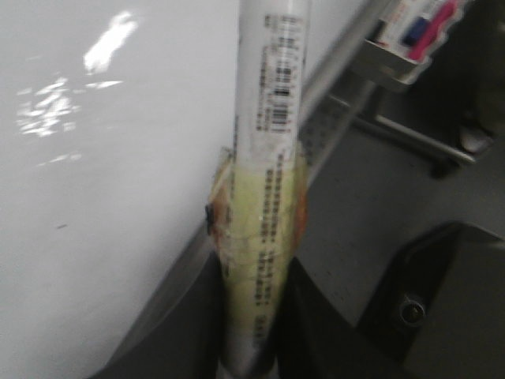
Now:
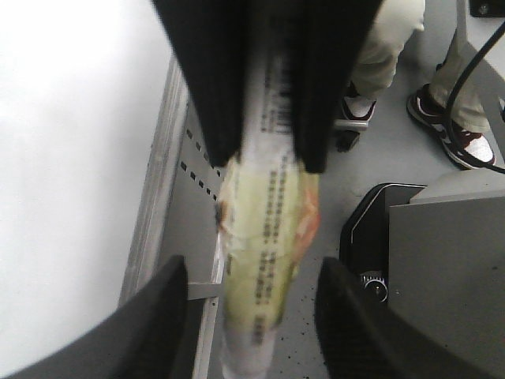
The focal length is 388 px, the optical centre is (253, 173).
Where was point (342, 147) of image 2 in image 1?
[436, 173]
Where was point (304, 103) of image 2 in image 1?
moved
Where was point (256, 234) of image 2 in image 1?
moved
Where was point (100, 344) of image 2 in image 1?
on the gripper
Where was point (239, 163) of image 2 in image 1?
moved
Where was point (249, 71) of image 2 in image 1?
moved
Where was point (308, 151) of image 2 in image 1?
moved
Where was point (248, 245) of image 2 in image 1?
moved
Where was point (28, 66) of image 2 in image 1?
out of view
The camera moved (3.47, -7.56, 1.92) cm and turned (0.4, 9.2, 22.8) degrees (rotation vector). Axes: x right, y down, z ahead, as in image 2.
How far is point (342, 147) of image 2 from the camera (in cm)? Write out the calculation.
Same point in image 1: (436, 173)
Lens distortion: small
Without the rotation = (436, 173) rotated by (-0.4, -9.2, -22.8) degrees = (353, 121)
Parallax in y = 121 - 147 = -26 px
Pixels from centre = 121 - 173 = -52 px
Depth = (focal length * move down - pixels from centre * move ahead) / parallax = (388 * (-7.56) - (-52) * 1.92) / (-26) = (-2933.28 - (-99.84)) / (-26) = -2833.44 / (-26) = 109.0 cm
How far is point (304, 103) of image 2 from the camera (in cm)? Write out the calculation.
Same point in image 1: it moved, so can't triangulate
Depth by eye: about 7.9 cm
